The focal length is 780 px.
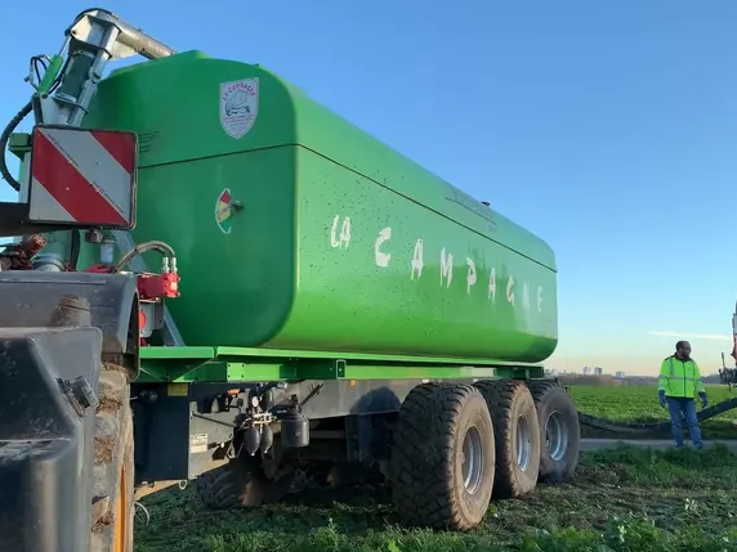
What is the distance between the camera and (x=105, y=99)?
5.29 m

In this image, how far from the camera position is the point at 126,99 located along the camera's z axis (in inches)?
207

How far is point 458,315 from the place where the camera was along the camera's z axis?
726cm

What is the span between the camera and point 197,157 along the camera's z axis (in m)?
5.02

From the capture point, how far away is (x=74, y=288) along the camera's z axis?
2944mm

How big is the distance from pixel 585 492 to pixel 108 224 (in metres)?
6.72

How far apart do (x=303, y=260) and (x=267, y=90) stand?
107 centimetres

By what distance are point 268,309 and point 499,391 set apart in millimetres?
3637

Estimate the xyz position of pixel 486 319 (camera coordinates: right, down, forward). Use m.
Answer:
(1.21, 0.45, 7.97)

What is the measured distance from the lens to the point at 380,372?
240 inches

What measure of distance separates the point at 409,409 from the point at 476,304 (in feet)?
6.05

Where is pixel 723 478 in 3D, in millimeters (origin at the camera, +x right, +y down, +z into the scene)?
(3845, 2191, 8370)

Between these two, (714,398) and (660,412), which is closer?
(660,412)

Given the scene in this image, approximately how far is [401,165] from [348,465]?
3017 millimetres

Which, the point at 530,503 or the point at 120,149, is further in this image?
the point at 530,503

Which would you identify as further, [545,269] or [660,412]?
[660,412]

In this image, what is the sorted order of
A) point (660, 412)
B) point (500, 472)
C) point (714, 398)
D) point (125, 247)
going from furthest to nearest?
point (714, 398), point (660, 412), point (500, 472), point (125, 247)

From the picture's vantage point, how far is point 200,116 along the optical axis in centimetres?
502

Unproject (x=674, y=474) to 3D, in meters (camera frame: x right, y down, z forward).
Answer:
(3.40, 2.20, 8.59)

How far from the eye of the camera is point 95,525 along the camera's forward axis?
8.13 feet

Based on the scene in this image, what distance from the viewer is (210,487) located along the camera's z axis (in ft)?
21.4

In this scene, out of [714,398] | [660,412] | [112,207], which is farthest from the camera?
[714,398]

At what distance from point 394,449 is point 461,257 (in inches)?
83.5
